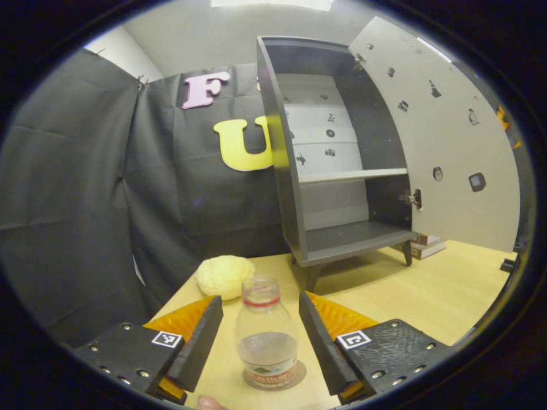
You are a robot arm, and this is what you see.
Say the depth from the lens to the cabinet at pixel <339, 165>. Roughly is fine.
about 0.73 m
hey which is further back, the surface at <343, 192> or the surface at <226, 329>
the surface at <343, 192>
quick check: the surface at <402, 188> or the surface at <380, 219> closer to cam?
the surface at <402, 188>
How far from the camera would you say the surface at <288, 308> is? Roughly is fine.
about 0.41 m
